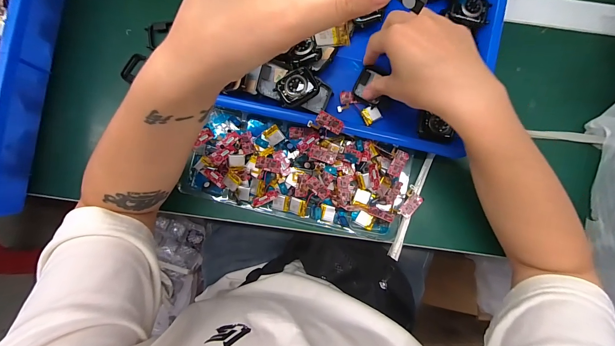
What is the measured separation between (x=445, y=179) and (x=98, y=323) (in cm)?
35.4

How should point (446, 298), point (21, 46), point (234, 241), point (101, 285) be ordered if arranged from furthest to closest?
point (446, 298) > point (234, 241) > point (21, 46) > point (101, 285)

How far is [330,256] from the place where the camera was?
1.441 feet

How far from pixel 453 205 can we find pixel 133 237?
34.0cm

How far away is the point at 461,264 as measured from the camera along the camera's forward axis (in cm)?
73.1

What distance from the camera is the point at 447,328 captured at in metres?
0.53

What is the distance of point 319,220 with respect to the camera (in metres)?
0.33

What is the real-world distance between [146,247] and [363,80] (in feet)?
0.93

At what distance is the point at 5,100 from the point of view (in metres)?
0.29

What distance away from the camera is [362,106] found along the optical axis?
1.067 ft

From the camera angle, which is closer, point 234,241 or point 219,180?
point 219,180

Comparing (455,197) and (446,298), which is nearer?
(455,197)

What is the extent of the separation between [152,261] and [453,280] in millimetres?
724

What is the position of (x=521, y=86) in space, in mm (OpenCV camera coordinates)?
(264, -106, 350)

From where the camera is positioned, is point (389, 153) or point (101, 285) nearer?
point (101, 285)

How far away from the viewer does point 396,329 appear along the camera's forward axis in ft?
0.96

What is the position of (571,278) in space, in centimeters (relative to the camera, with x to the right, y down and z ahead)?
(23.2, 9.3, 24.8)

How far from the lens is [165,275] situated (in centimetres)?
83.9

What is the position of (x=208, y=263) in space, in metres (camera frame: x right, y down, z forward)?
(-0.176, 0.162, 0.505)

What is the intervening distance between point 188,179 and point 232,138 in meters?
0.07

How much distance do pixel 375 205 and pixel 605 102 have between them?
0.967ft

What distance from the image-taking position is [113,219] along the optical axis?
245 millimetres

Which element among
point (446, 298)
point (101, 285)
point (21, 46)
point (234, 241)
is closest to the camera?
point (101, 285)
